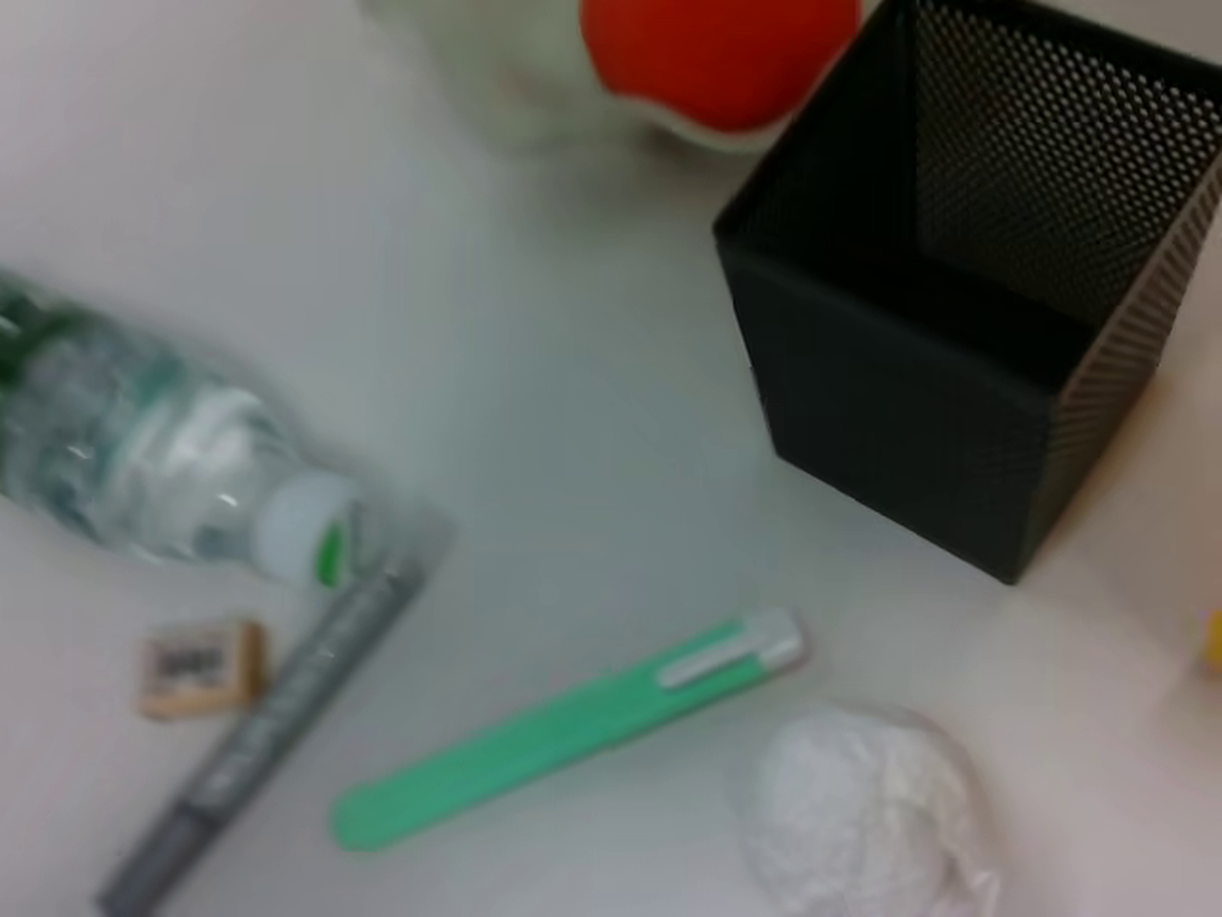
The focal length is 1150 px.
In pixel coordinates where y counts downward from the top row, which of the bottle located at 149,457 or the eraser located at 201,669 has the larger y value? the eraser
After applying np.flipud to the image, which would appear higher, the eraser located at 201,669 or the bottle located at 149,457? the eraser
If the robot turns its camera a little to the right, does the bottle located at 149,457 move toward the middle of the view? no
